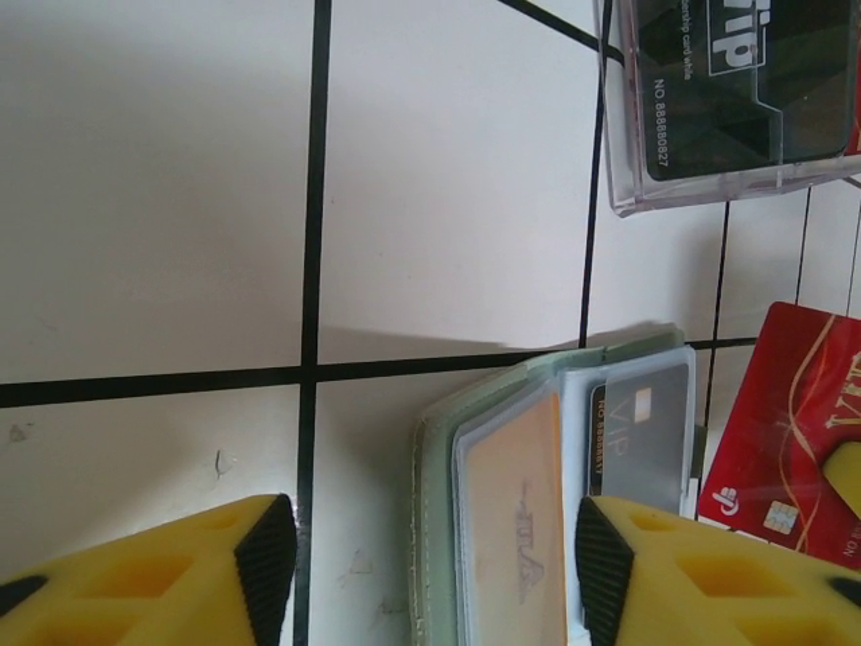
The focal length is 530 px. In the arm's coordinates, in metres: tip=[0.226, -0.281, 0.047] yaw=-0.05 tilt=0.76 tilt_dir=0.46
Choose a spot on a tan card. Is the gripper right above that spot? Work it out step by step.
Tan card: at (513, 470)
Spot straight below the gripper: (326, 458)
Offset right in the image ≈ 0.043 m
Offset up in the image ≈ -0.009 m
Image right, in the arm's axes = (cos(yaw), sin(yaw)) = (cos(-0.05), sin(-0.05)) = (0.999, -0.050)
Image up, in the arm's axes = (-sin(yaw), cos(yaw)) = (0.050, 0.999)
Move = offset right × image right + offset up × image up = 0.043 × (0.999, -0.050) + (-0.009) × (0.050, 0.999) = (0.043, -0.011) m
Target = tip + move = (0.226, -0.281) + (0.043, -0.011) = (0.269, -0.292) m
Distance to move = √(0.043² + (-0.011)²) = 0.044 m
Lined up (within 0.02 m)? 0.044 ≥ 0.02, so no
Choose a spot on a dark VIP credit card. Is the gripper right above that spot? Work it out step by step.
Dark VIP credit card: at (748, 80)
Spot straight below the gripper: (326, 458)
Offset right in the image ≈ 0.123 m
Offset up in the image ≈ 0.099 m
Image right, in the arm's axes = (cos(yaw), sin(yaw)) = (cos(-0.05), sin(-0.05)) = (0.999, -0.050)
Image up, in the arm's axes = (-sin(yaw), cos(yaw)) = (0.050, 0.999)
Move = offset right × image right + offset up × image up = 0.123 × (0.999, -0.050) + 0.099 × (0.050, 0.999) = (0.128, 0.093) m
Target = tip + move = (0.226, -0.281) + (0.128, 0.093) = (0.354, -0.188) m
Distance to move = √(0.128² + 0.093²) = 0.158 m
Lined up (within 0.02 m)? 0.158 ≥ 0.02, so no
